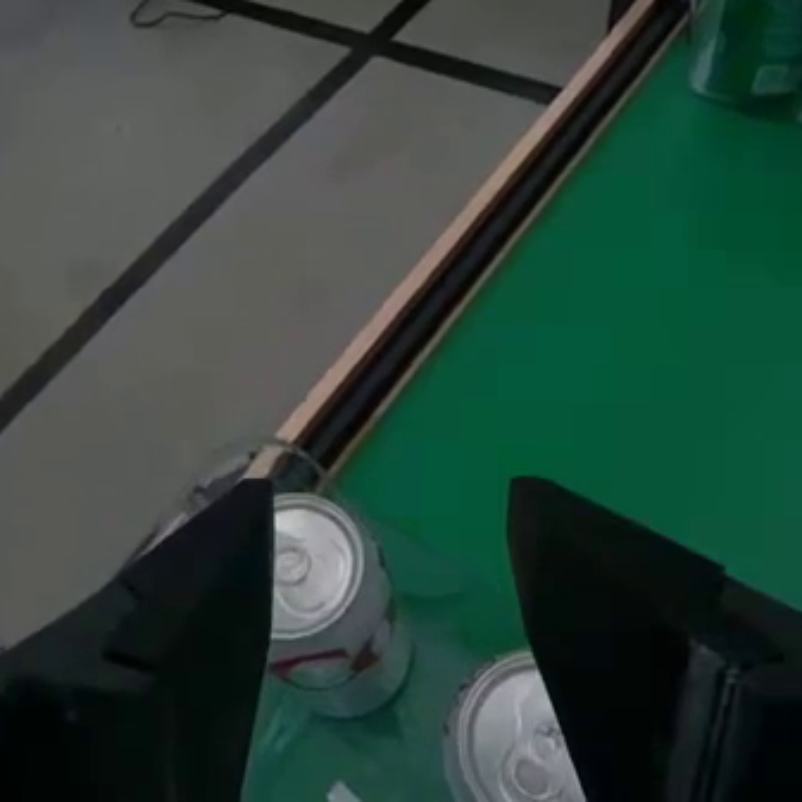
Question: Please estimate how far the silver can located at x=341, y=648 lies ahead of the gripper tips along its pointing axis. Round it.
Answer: 5in forward.

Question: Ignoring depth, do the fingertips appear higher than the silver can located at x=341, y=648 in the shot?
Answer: Yes.

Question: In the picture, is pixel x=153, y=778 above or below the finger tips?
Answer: Below.

